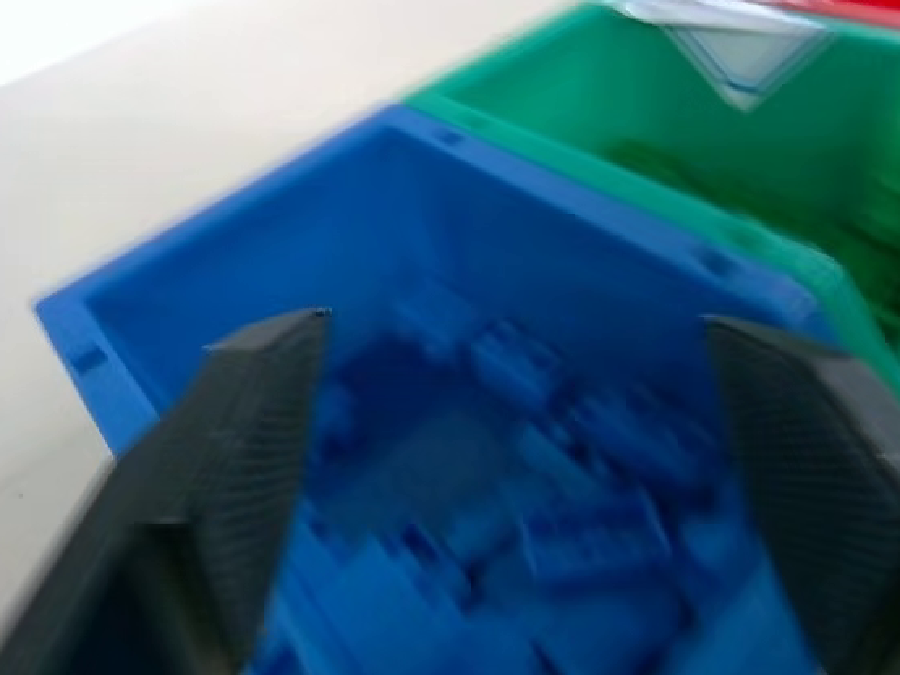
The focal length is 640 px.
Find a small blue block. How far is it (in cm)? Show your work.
Position in the image: (609, 541)
Edge pixels: (528, 561), (662, 530)
Size in the image = √((662 - 528)² + (561 - 530)²) = 138 px
Real size ≈ 3.6 cm
Depth = focal length × real size / size in the image = 640 × 3.6 / 138 = 16.7 cm
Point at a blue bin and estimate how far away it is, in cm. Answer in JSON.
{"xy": [526, 332], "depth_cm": 22.3}
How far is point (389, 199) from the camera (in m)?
0.219
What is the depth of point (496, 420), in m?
0.211
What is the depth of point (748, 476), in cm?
8.9
